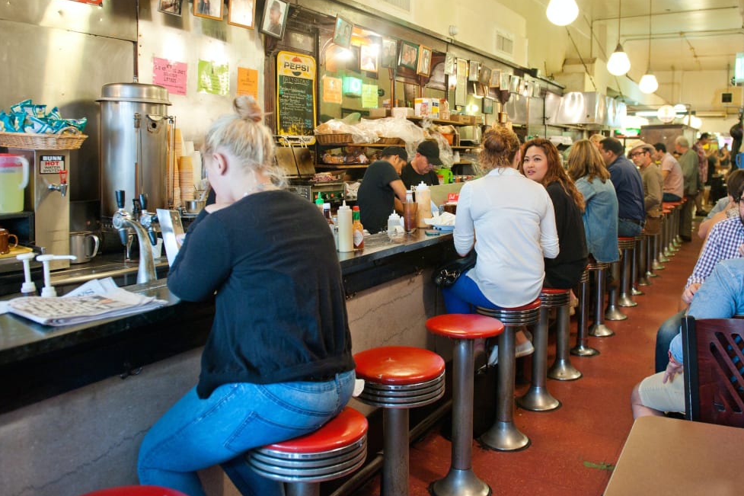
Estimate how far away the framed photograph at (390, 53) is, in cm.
679.9
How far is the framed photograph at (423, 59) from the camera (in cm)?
740.6
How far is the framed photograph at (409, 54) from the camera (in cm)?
711.3
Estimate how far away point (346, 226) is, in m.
3.156
